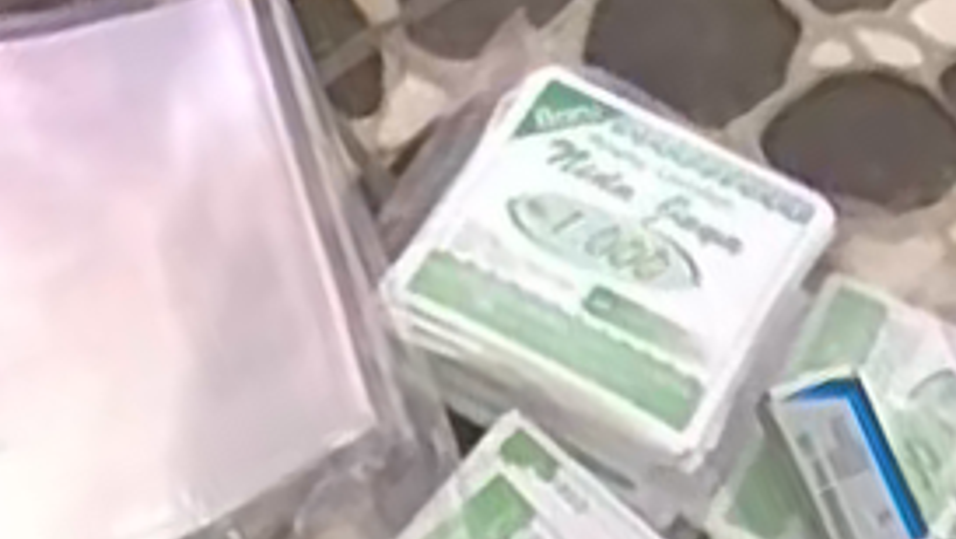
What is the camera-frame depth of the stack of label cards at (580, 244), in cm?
60.1
